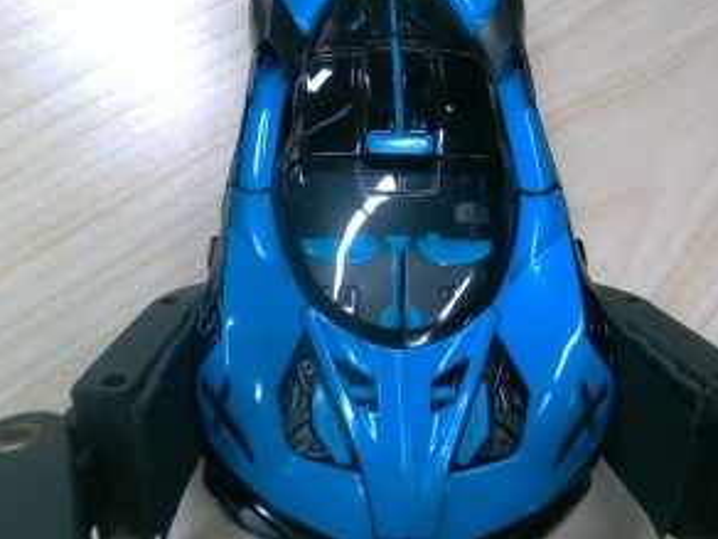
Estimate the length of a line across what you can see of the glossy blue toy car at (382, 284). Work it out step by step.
Real size ≈ 5.7 cm
Edges: (210, 284), (588, 284)
Size in the image = 588 - 210 = 378 px
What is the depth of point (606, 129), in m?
0.141
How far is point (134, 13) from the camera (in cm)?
16.7
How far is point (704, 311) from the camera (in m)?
0.114
